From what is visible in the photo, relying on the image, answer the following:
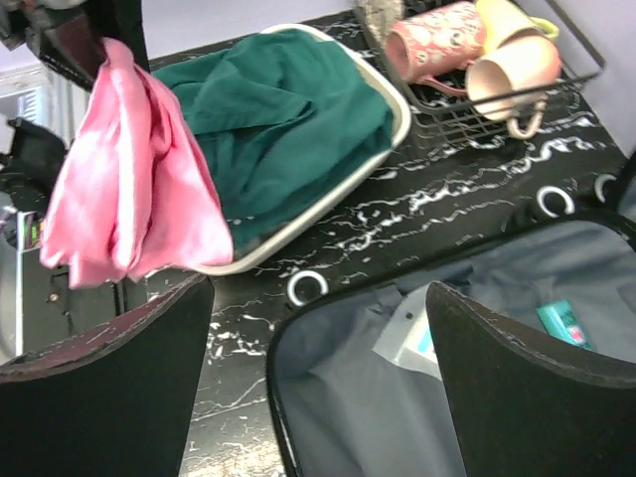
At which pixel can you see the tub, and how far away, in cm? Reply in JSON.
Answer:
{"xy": [399, 124], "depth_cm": 49.8}

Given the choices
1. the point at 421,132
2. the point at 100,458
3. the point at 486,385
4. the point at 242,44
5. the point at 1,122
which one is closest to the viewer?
the point at 100,458

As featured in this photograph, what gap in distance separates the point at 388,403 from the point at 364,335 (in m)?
0.078

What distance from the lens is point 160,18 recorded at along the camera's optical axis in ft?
2.267

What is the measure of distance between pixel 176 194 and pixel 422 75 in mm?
431

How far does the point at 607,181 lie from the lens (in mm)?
513

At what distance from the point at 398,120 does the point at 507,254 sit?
0.702 feet

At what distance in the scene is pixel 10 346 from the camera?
491mm

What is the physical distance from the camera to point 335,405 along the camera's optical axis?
0.437 meters

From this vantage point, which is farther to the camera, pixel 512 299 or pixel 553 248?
pixel 512 299

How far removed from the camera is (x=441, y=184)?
55.5 cm

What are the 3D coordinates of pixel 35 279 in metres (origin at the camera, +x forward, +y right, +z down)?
(0.520, -0.388, 0.050)

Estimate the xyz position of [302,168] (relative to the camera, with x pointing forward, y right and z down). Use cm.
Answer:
(42.2, -2.1, -8.0)

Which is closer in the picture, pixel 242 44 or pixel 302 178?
pixel 302 178

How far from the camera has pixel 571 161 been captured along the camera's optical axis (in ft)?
1.837

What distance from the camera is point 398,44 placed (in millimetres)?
554

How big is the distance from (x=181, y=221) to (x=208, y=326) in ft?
0.484

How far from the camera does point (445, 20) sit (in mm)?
538
